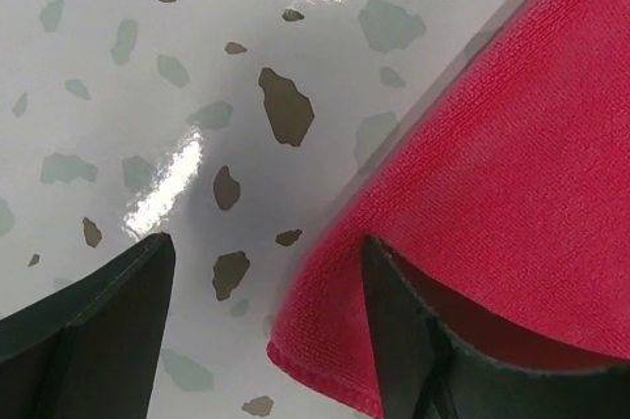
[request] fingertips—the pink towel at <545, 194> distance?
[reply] Something like 8.7 cm.
